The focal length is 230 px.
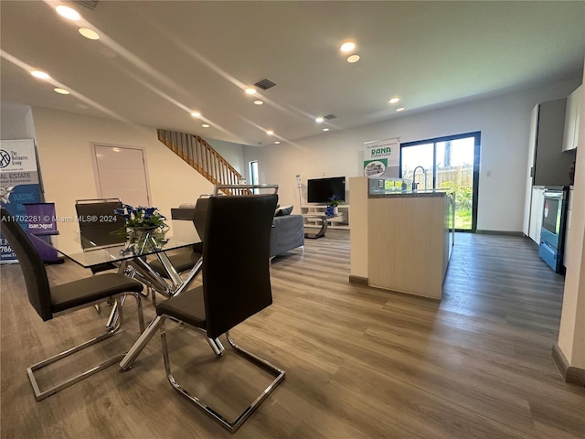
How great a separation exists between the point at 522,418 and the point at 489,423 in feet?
0.52

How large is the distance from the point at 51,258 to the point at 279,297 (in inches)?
154

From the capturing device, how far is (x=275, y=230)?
325cm

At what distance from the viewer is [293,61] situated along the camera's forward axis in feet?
9.18

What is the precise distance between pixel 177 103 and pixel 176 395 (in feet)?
13.9

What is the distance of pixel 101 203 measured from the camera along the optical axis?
2.52 metres

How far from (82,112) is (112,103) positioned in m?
0.95

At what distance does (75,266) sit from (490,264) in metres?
6.06

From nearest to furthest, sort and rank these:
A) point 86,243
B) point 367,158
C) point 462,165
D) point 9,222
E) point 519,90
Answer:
point 9,222 < point 86,243 < point 519,90 < point 462,165 < point 367,158

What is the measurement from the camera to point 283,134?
21.2 ft

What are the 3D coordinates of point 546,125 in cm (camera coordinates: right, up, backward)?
(383, 142, -349)

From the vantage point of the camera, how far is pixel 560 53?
9.36ft

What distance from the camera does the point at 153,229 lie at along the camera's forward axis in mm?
1847

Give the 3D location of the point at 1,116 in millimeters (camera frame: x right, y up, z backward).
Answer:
(-5240, 1851, -4156)

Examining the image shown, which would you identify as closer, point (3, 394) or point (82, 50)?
point (3, 394)

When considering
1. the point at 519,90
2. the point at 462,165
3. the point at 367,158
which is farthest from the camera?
the point at 367,158

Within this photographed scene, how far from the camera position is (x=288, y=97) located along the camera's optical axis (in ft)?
12.7

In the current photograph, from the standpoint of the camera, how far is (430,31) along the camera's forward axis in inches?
92.2

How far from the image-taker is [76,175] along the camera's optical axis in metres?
4.30

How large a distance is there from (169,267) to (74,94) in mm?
3670

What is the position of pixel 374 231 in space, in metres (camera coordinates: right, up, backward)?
(0.83, -0.13, -2.35)

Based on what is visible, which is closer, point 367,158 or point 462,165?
point 462,165

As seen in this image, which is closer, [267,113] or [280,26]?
[280,26]
